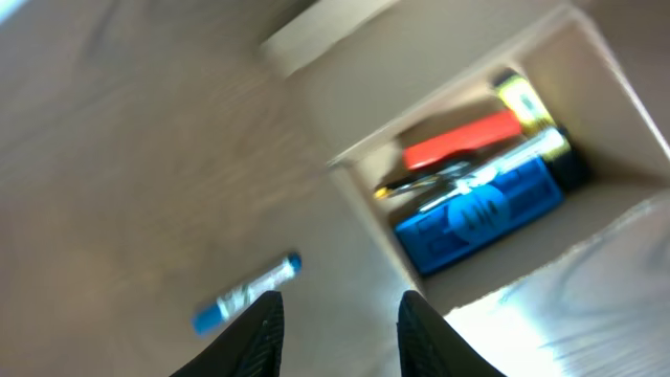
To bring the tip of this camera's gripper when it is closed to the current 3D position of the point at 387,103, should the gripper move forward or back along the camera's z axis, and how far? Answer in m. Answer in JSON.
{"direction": "forward", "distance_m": 0.154}

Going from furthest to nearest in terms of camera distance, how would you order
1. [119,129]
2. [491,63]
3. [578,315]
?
[119,129] > [578,315] > [491,63]

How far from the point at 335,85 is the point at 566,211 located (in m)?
0.221

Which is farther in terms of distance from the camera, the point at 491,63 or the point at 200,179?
the point at 200,179

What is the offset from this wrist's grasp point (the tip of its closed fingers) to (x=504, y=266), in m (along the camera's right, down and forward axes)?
(0.129, 0.025, 0.164)

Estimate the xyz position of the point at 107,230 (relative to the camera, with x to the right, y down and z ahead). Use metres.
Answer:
(-0.263, 0.048, 0.385)

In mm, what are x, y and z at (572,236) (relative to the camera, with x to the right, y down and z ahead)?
(168, 34, 241)

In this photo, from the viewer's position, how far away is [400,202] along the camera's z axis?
13.32 inches

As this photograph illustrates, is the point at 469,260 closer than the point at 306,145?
Yes

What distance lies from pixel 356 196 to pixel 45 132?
0.364 meters

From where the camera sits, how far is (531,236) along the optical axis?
0.280 m

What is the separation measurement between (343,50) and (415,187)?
14.4 cm

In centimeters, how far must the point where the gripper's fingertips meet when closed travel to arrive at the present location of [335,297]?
27.1

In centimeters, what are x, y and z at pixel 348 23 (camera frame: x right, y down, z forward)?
(1.0, -15.3, 31.3)

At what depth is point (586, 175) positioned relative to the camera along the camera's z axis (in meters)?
0.298

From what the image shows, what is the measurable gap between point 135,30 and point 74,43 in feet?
0.246

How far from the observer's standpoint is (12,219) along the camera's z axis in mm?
402

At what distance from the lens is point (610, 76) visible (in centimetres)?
22.0

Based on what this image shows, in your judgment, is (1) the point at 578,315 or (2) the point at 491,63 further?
(1) the point at 578,315

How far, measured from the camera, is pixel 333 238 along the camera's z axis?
0.350 m

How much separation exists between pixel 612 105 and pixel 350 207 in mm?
224

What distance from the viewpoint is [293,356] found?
0.366 meters

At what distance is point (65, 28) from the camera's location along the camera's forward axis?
0.373 meters

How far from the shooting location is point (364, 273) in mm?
349

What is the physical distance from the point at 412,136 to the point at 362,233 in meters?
0.108

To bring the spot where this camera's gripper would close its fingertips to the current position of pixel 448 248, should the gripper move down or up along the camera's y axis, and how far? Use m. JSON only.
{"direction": "down", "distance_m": 0.021}

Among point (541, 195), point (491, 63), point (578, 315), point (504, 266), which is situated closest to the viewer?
point (491, 63)
